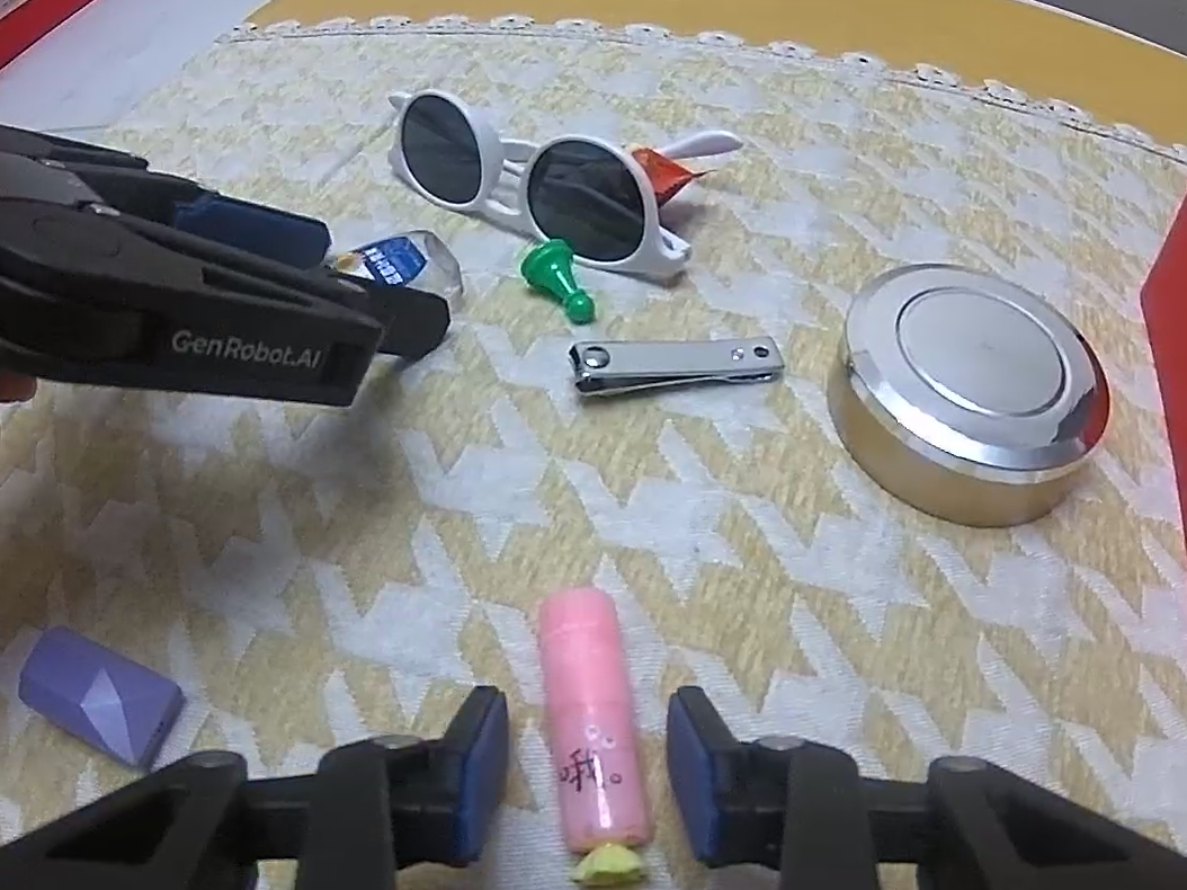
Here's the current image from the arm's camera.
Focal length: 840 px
I'm curious how wide the pink tube is. In cm, please. 1.7 centimetres
Please report the distance between the lens and the pink tube. In cm, please. 15.4 centimetres
What is the Euclidean distance between the purple block seen at (97, 695) and the round tin seen at (975, 391)? In cm, please. 21.7 centimetres
In this picture, how far from the camera is the bench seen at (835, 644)? In cm, please. 17.9 centimetres
